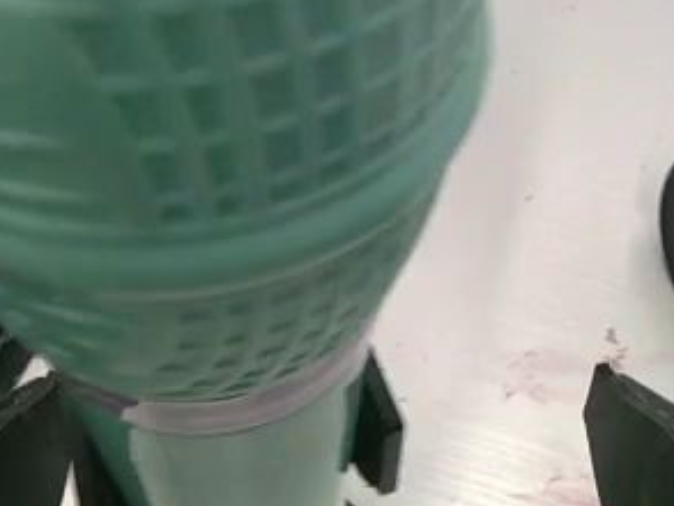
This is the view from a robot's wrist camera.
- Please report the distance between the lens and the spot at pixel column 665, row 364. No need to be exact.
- Depth: 46 centimeters.
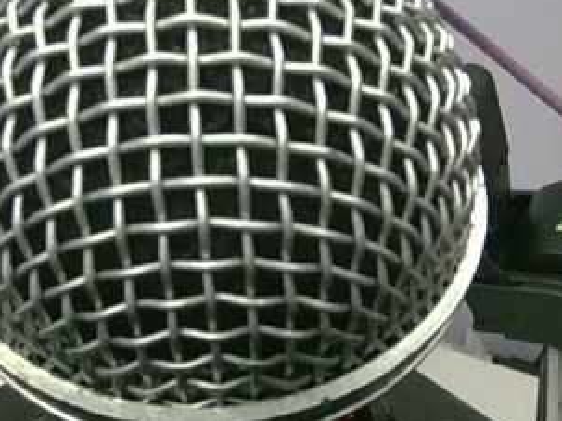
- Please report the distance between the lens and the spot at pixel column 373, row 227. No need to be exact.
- Depth: 7 centimeters.
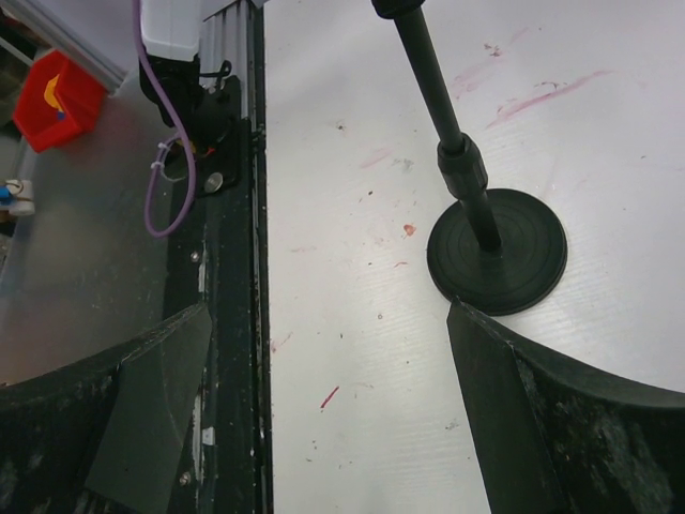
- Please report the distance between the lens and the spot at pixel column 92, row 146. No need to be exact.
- Depth: 73 centimeters.
